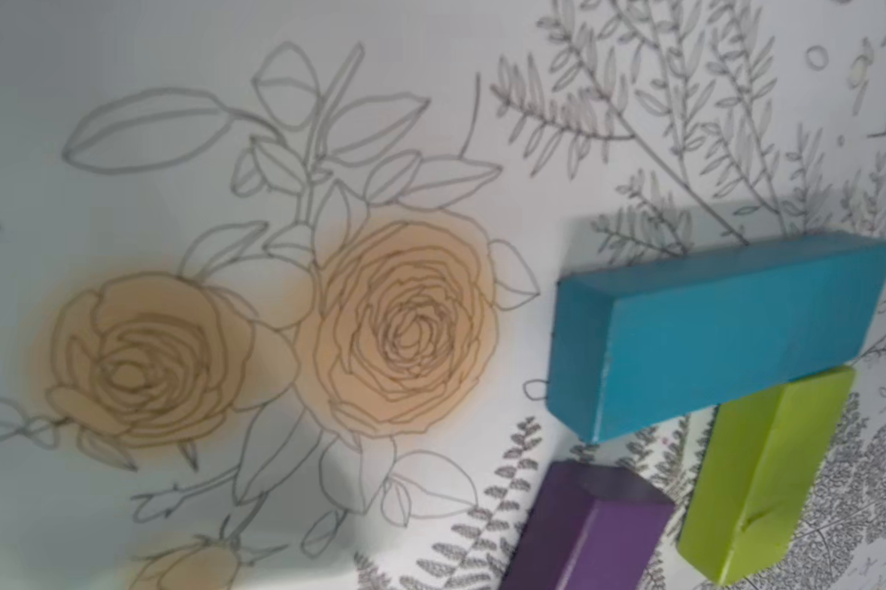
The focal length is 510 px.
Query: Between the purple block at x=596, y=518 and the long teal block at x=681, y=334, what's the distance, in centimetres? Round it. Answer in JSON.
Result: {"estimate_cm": 4}
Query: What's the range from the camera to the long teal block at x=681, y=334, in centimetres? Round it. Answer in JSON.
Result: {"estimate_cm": 10}
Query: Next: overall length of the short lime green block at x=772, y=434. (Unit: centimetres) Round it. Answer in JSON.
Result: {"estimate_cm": 6}
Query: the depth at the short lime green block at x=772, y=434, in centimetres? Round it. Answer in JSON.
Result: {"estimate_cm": 13}
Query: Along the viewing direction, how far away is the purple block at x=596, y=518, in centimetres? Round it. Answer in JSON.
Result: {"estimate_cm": 11}
